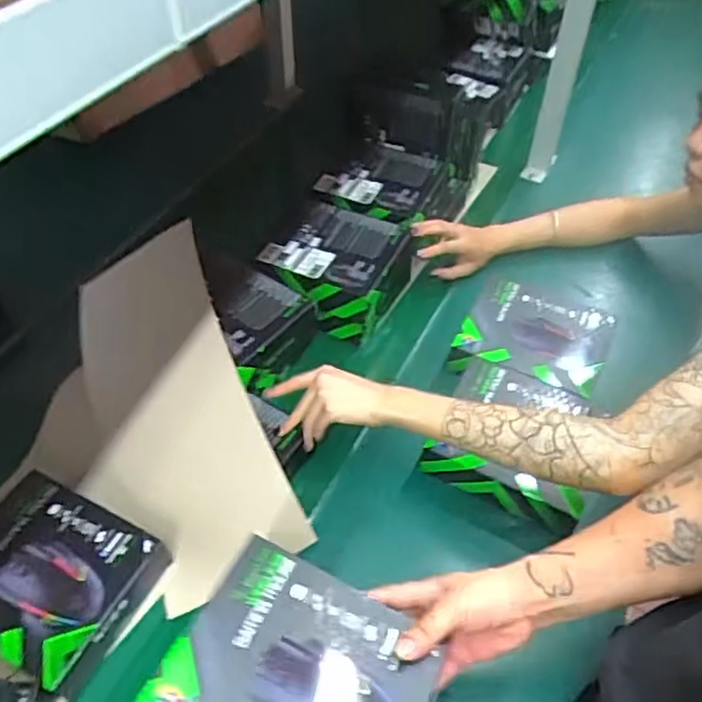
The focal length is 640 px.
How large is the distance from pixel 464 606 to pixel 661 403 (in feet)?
0.892

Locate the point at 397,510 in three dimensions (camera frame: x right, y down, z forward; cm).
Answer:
(5.2, 18.2, 73.4)

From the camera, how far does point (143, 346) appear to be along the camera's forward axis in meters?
0.783

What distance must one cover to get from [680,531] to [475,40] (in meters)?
1.142

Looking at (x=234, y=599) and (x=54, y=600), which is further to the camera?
(x=54, y=600)

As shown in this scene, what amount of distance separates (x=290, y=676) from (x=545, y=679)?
300mm

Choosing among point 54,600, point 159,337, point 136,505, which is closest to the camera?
point 54,600

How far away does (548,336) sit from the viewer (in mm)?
846

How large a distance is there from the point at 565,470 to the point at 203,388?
453 mm

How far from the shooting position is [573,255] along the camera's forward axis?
0.995 metres

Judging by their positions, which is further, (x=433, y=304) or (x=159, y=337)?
(x=433, y=304)

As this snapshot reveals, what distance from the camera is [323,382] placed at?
703mm

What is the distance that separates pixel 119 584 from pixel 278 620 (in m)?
0.209

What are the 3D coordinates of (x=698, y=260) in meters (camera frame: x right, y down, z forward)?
(0.542, -0.141, 1.003)

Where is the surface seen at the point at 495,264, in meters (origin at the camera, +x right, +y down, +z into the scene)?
(0.217, -0.129, 0.961)

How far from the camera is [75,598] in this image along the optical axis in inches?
24.05

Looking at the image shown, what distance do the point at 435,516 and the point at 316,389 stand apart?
200 millimetres

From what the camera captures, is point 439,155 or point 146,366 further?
point 439,155

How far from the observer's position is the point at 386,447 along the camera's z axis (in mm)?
815

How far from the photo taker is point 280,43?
41.07 inches

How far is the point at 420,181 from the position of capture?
992 millimetres

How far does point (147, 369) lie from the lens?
0.794 meters

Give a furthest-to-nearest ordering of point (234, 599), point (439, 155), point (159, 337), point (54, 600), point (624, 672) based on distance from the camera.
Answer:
point (439, 155)
point (159, 337)
point (54, 600)
point (234, 599)
point (624, 672)
